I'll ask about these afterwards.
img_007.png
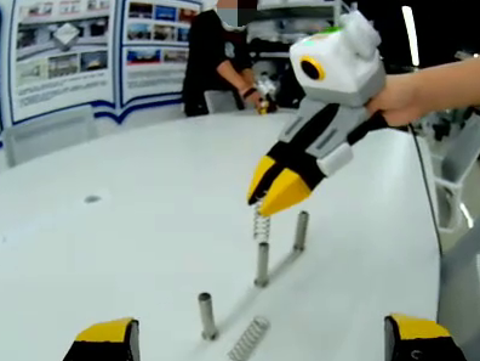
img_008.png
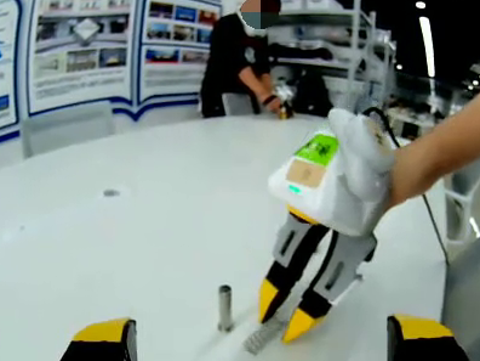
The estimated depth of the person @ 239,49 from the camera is 56.5 inches.
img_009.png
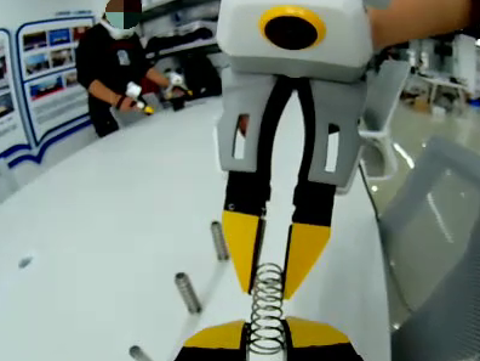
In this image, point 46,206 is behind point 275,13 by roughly 19.2 inches.
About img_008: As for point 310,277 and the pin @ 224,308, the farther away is point 310,277.
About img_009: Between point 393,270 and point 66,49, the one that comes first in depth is point 393,270.
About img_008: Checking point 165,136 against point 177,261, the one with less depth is point 177,261.
